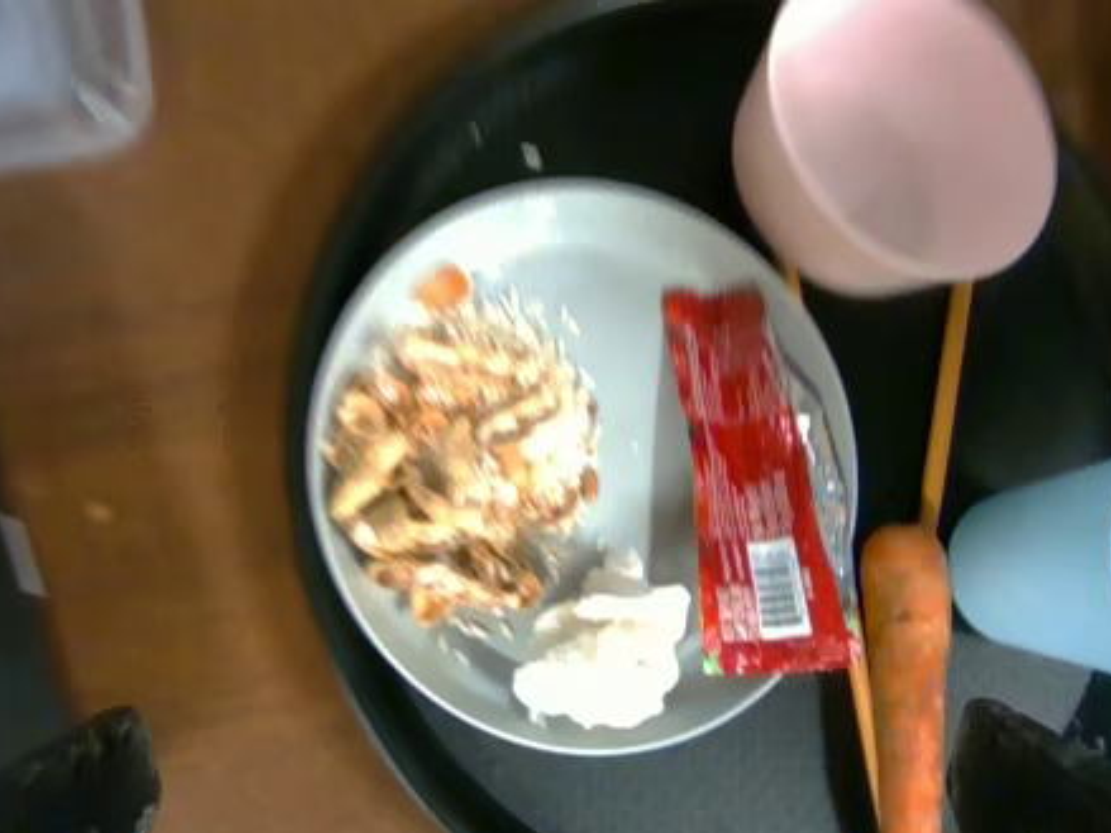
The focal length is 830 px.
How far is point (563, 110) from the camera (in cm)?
30.3
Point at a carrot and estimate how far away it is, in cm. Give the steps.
Location: (902, 573)
Opposite edges: (874, 713), (942, 708)
Size in the image = sqrt((942 - 874)^2 + (713 - 708)^2) = 68 px
Actual size: about 2.2 cm
Depth = focal length * actual size / size in the image = 830 * 2.2 / 68 = 26.9 cm
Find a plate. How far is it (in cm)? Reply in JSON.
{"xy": [588, 241], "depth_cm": 29.3}
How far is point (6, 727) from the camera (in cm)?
23.2
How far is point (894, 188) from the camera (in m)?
0.333
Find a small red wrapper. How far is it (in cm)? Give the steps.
Location: (768, 583)
Opposite edges: (735, 289), (781, 672)
Size in the image = sqrt((781 - 735)^2 + (672 - 289)^2) = 386 px
Actual size: about 13.5 cm
Depth = focal length * actual size / size in the image = 830 * 13.5 / 386 = 29.0 cm
